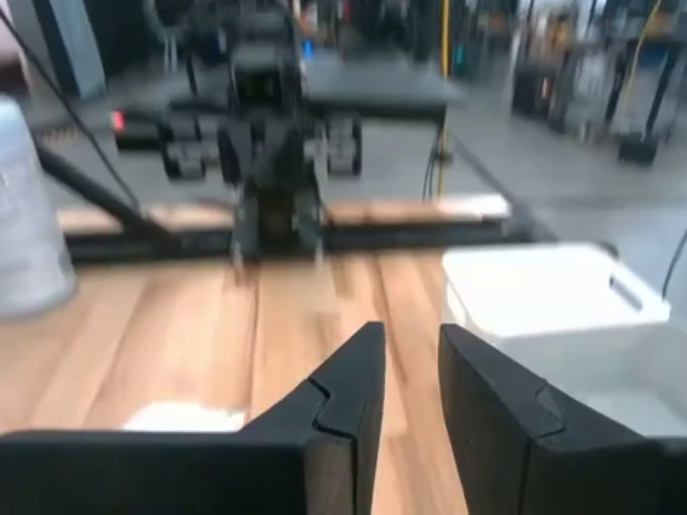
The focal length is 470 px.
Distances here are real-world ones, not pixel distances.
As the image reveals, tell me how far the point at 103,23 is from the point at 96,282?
4271 millimetres

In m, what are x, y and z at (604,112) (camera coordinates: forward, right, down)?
(3.596, 2.136, -1.188)

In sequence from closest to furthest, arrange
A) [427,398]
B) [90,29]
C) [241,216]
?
[427,398] < [241,216] < [90,29]

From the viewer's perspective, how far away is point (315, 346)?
1.524ft

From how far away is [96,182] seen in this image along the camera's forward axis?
0.551 m

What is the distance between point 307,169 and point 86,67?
438.5 cm

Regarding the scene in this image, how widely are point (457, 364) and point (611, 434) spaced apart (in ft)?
0.116

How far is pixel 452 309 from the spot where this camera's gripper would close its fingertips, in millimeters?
342

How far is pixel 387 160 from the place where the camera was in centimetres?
319.1

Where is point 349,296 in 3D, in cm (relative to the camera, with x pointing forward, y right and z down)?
(53.9, 0.9, 4.5)

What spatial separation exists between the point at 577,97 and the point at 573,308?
3935 millimetres

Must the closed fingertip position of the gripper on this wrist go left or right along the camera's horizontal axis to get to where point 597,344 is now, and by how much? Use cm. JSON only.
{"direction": "right", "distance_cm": 20.1}

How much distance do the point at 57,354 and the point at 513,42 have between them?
4.746 meters

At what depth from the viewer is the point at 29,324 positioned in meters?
0.490

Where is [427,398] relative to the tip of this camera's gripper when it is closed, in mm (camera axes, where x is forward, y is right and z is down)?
(299, 57, 108)

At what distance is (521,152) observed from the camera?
3.555m

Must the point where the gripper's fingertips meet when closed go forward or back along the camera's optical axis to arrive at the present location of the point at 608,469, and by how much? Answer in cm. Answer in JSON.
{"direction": "back", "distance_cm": 6.7}

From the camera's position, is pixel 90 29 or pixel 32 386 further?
pixel 90 29

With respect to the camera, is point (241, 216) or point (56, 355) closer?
point (56, 355)

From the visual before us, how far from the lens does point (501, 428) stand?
0.219ft

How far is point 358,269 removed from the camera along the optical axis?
23.12 inches

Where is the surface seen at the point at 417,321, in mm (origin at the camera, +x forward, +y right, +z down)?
(500, 81, 69)

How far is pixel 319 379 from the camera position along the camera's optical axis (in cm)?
7.4

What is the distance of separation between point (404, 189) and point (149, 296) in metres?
2.322

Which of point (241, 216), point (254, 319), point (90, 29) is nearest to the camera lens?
point (254, 319)

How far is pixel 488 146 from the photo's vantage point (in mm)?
3649

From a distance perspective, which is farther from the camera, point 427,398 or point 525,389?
point 427,398
